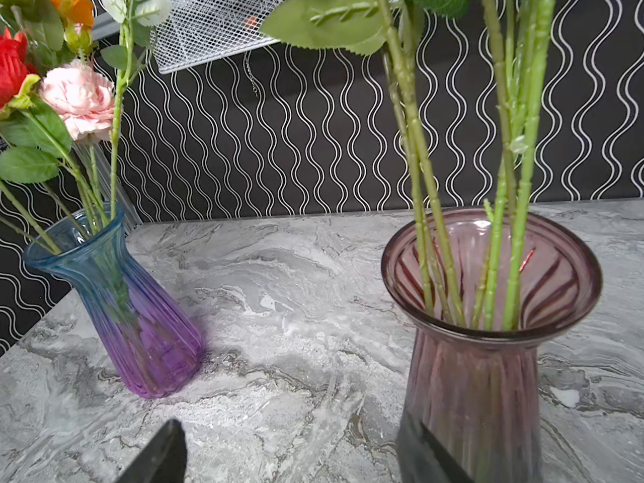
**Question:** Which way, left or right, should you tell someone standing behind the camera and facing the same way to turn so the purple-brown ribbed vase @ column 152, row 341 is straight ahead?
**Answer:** left

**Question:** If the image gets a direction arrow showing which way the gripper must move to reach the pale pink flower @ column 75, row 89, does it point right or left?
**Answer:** left

